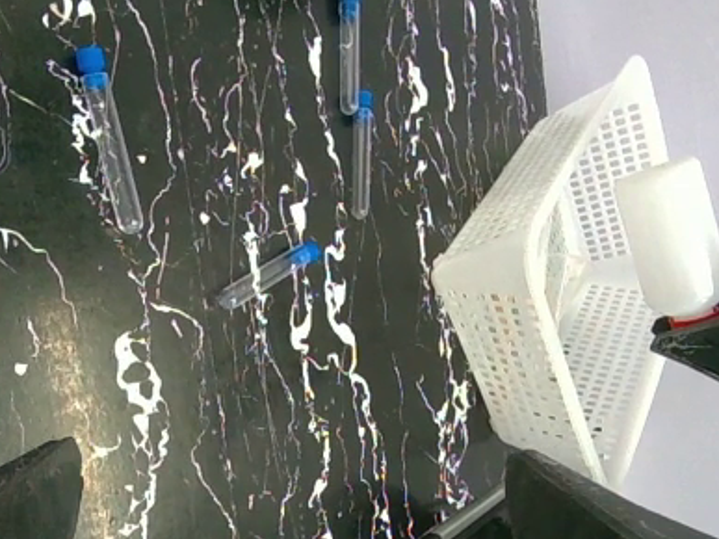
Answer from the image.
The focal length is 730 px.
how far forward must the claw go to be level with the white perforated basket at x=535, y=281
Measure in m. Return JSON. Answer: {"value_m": 0.278}
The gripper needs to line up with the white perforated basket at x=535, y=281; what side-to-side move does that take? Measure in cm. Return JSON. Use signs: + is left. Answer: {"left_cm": -15.6}
